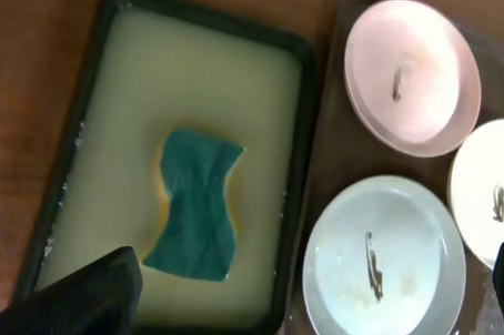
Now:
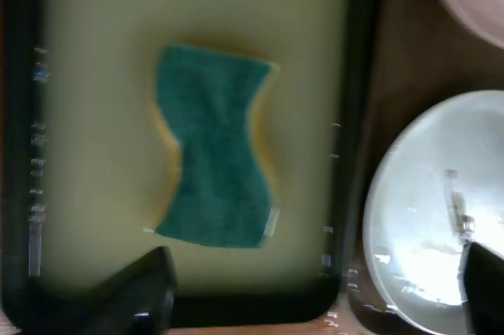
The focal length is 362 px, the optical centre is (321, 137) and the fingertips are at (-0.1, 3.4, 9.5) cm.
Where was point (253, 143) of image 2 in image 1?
[225, 201]
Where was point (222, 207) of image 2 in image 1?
[197, 247]
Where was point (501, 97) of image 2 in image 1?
[400, 181]
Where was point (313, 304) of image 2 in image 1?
out of view
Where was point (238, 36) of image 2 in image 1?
[221, 126]
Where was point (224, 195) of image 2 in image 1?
[200, 237]
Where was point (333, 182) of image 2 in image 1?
[279, 236]
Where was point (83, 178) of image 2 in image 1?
[93, 218]
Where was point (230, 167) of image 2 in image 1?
[206, 217]
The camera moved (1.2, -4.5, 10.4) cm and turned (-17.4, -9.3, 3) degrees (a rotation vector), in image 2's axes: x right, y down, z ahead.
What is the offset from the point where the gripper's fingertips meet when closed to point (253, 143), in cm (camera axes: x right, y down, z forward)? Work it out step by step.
Same point in image 1: (225, 201)
Lens distortion: small
Without the rotation = (225, 201) rotated by (17.4, 9.3, -3) degrees = (287, 93)
Shift in y = 93 - 143 = -50 px
Pixels from centre = 93 - 137 = -44 px
Depth = (focal length * move down - pixels from centre * move ahead) / shift = (362 * (-4.5) - (-44) * 10.4) / (-50) = (-1629 - (-457.6)) / (-50) = -1171.4 / (-50) = 23.4 cm
Right of the camera = (x - centre x) * depth / focal length = (253 - 321) * 23.4 / 362 = -4.4 cm
Down from the camera = (y - centre y) * depth / focal length = (143 - 137) * 23.4 / 362 = 0.4 cm
Offset = (right, down, depth) - fingertips = (-4.4, 0.4, 23.4) - (-0.1, 3.4, 9.5) = (-4.3, -3.0, 13.9) cm
Between the fingers? no
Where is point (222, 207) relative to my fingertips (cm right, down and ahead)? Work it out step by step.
Same point in image 1: (197, 247)
Lens distortion: small
Without the rotation = (197, 247) rotated by (17.4, 9.3, -3) degrees = (267, 136)
Shift in y = 136 - 207 = -71 px
Pixels from centre = 136 - 137 = -1 px
Depth = (focal length * move down - pixels from centre * move ahead) / shift = (362 * (-4.5) - (-1) * 10.4) / (-71) = (-1629 - (-10.4)) / (-71) = -1618.6 / (-71) = 22.8 cm
Right of the camera = (x - centre x) * depth / focal length = (222 - 321) * 22.8 / 362 = -6.2 cm
Down from the camera = (y - centre y) * depth / focal length = (207 - 137) * 22.8 / 362 = 4.4 cm
Offset = (right, down, depth) - fingertips = (-6.2, 4.4, 22.8) - (-0.1, 3.4, 9.5) = (-6.1, 1.0, 13.3) cm
Between the fingers? no
